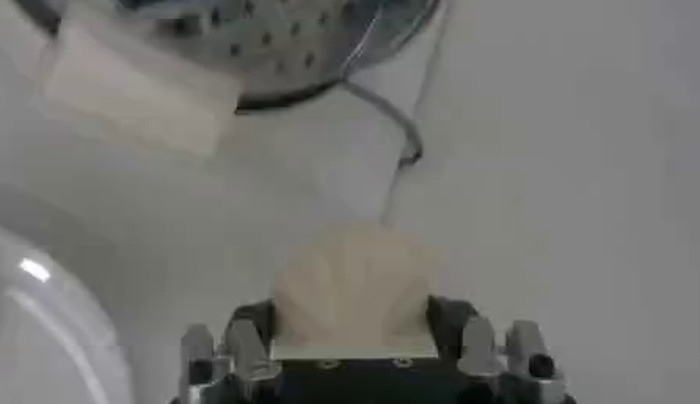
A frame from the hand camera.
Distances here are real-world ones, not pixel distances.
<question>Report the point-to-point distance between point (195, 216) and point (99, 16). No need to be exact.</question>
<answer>24 cm</answer>
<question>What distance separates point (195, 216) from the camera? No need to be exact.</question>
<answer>43 cm</answer>
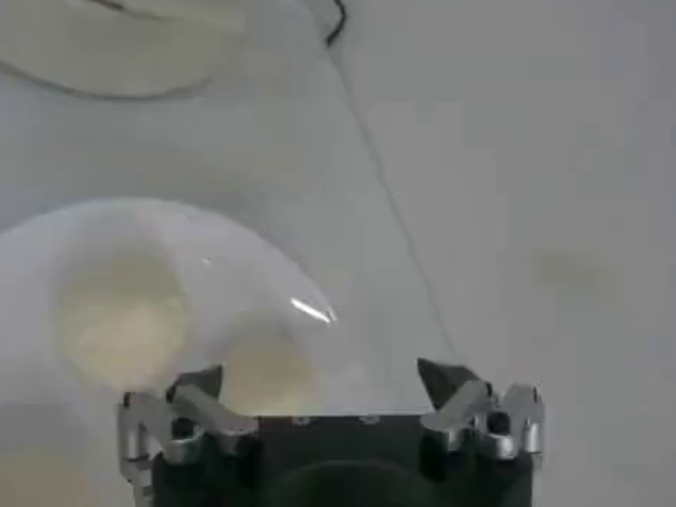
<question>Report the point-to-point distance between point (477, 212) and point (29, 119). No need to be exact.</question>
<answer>39 cm</answer>
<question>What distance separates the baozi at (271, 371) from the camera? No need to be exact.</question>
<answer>35 cm</answer>
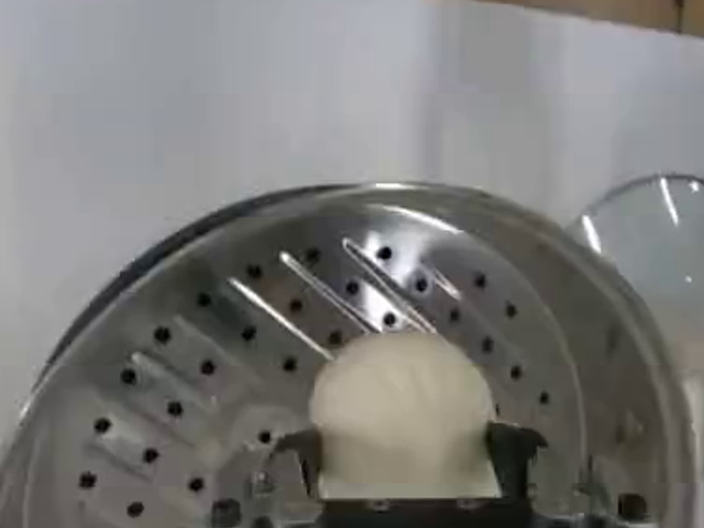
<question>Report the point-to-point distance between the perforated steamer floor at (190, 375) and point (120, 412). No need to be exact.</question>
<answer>3 cm</answer>
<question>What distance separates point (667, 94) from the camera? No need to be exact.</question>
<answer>52 cm</answer>
